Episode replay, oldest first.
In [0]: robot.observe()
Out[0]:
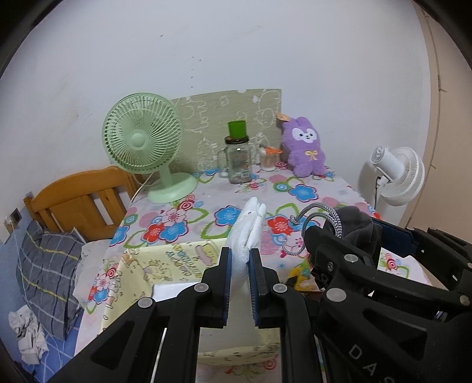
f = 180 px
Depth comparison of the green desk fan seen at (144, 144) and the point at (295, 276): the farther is the green desk fan seen at (144, 144).
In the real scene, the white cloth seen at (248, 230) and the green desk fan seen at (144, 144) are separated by 35.7 centimeters, point to point.
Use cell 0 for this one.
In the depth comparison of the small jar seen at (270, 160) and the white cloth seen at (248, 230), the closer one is the white cloth.
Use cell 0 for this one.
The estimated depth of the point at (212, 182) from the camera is 58.8 centimeters.
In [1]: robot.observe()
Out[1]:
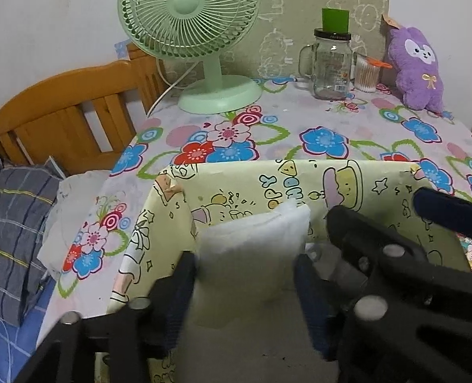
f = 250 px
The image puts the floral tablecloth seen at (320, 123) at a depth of 37.8 centimeters.
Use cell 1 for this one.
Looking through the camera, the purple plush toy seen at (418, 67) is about 36.9 centimeters away.
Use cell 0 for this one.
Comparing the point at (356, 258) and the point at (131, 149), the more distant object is the point at (131, 149).
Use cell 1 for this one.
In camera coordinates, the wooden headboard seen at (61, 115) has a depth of 60.1 centimeters.
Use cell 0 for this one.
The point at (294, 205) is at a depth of 44.1 centimeters.
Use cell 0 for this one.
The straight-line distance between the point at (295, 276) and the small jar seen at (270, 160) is 42.9 centimeters.
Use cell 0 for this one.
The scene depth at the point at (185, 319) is 5.5 centimeters.
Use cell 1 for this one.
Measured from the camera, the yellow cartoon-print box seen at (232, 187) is 17.0 centimeters away.
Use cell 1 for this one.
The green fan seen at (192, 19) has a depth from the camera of 28.0 centimeters.
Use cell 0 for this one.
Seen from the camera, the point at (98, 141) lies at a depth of 52.1 centimeters.
